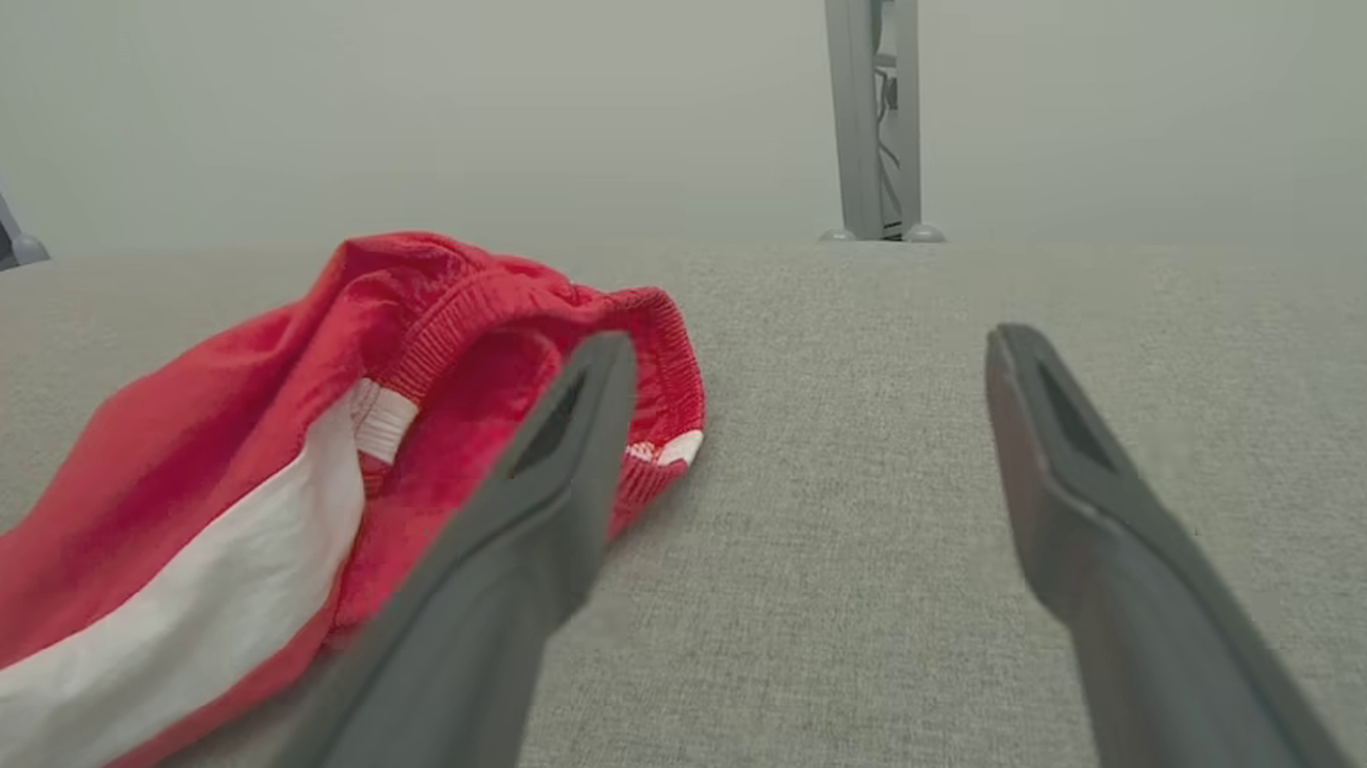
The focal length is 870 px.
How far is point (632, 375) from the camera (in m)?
0.102
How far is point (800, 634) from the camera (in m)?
0.234
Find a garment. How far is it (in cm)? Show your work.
Pixel: (273, 469)
Opposite edges: (117, 394), (277, 691)
Size in the image = sqrt((277 - 117)^2 + (691 - 394)^2) = 337 px
Actual size ≈ 8.7 cm
Depth = focal length * actual size / size in the image = 870 * 8.7 / 337 = 22.5 cm
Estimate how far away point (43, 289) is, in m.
0.510
